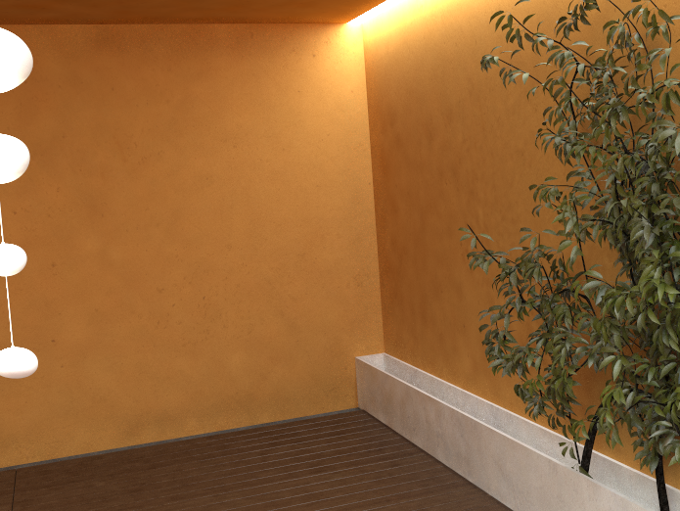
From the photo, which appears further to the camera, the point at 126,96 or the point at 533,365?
the point at 126,96

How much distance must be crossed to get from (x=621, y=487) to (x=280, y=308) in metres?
3.21

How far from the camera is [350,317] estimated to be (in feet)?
22.4

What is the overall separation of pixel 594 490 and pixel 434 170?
2488 mm

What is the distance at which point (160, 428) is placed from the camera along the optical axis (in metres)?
6.41

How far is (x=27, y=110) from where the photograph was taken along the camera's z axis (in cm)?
598

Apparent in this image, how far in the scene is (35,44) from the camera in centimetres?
596

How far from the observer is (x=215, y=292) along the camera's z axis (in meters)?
6.47

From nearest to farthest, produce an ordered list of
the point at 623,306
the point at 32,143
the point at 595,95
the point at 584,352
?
the point at 623,306 → the point at 595,95 → the point at 584,352 → the point at 32,143

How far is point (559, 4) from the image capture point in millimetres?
4143

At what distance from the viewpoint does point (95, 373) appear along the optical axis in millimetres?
6240

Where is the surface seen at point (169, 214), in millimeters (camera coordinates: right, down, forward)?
(-1231, -296, 6328)

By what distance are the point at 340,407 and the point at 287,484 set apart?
5.28 ft

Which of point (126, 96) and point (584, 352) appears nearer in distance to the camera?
point (584, 352)

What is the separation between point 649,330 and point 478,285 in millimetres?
1837

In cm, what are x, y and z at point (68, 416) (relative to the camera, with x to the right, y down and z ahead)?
(-190, 112, 620)

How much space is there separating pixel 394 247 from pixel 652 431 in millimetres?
3248

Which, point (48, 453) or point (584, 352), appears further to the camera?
point (48, 453)

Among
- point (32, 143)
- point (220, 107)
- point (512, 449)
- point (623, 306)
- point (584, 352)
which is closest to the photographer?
point (623, 306)

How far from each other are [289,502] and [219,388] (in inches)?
67.8

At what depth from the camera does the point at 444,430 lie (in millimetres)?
5344

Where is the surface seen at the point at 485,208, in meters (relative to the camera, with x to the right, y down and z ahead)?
(0.86, -0.28, 5.07)

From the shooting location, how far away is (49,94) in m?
6.01
